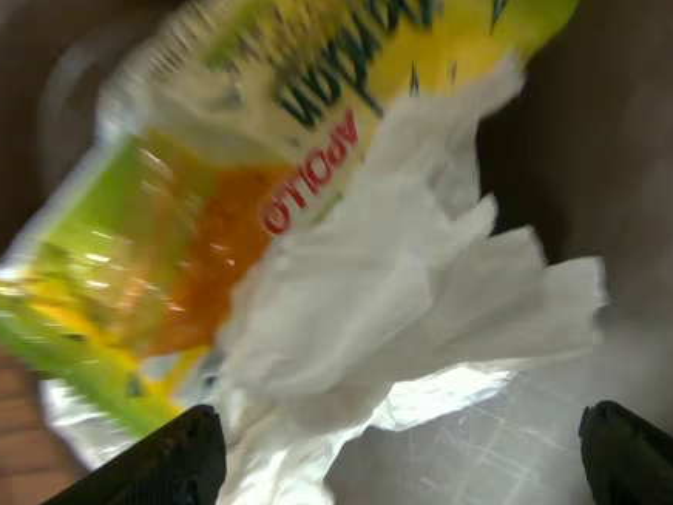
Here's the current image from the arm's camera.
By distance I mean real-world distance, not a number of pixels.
Compute the norm of the vector from the point at (68, 451) to the point at (431, 107).
about 5.5 inches
What is the distance between the point at (397, 360) and the point at (287, 355), measured point to point?
about 0.8 inches
How far from the camera would you say the point at (431, 107) is?
about 3.6 inches
Could you estimate how far the point at (516, 454) is from the camera?
about 5.0 inches
I'd like the distance from the camera to the point at (68, 451).
about 6.0 inches
For this image, determine the depth of the point at (585, 39).
about 4.1 inches
Can you tell how far the point at (397, 360) is from the camera?
about 3.8 inches
How far back from the lens is the point at (508, 359)?
about 3.6 inches
